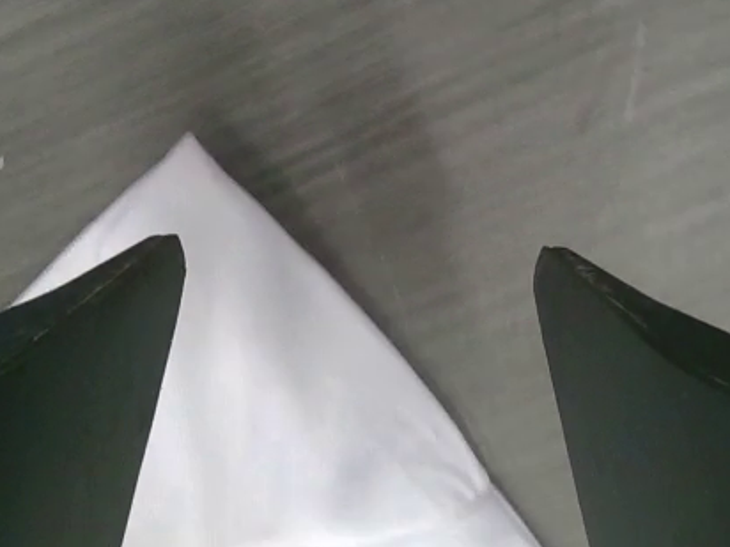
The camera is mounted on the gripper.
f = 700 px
how much to nudge the hand left or right for the white cloth @ column 307, row 475
Use centimetres. 1.6 left
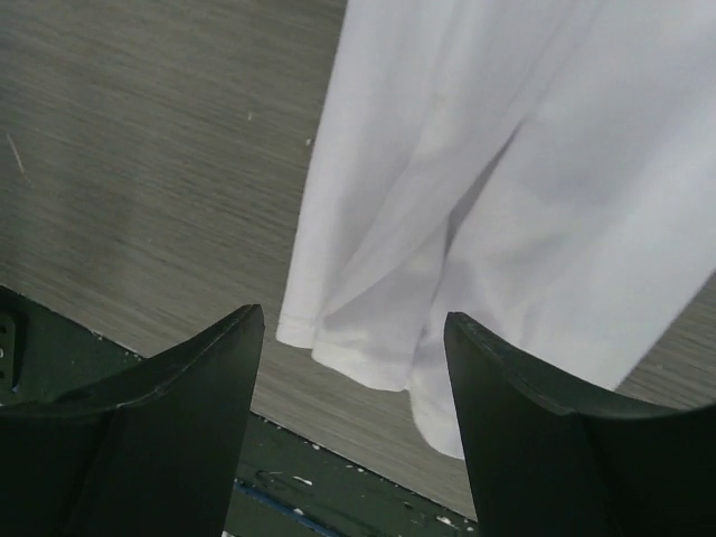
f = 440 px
how much to nudge the hand left or right for the white cloth @ column 575, row 243
Use centimetres. 10.3 right
